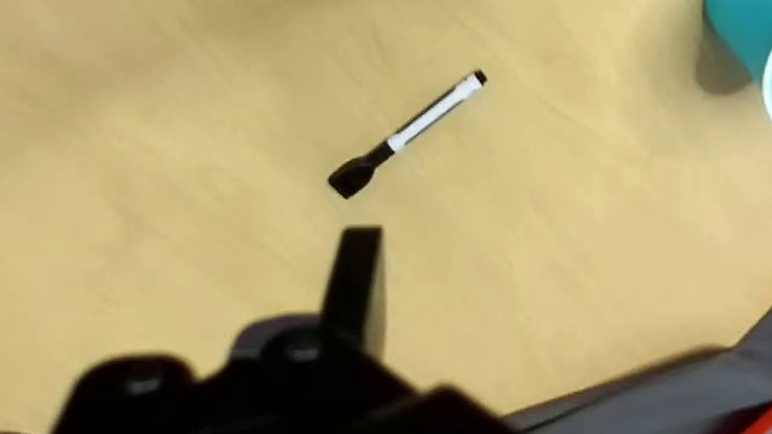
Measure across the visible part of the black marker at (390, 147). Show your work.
True size ≈ 12.3 cm
Edge pixels: (334, 190), (485, 77)
Size in the image = √((485 − 334)² + (190 − 77)²) = 189 px
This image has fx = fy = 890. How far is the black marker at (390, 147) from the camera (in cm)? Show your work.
Distance = focal length × true size / size in the image = 890 × 12.3 / 189 = 57.9 cm
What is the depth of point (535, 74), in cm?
58.1
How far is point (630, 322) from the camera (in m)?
0.71
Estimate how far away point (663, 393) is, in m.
0.72
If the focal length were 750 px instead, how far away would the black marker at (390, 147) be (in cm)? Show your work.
Distance = focal length × true size / size in the image = 750 × 12.3 / 189 = 48.8 cm
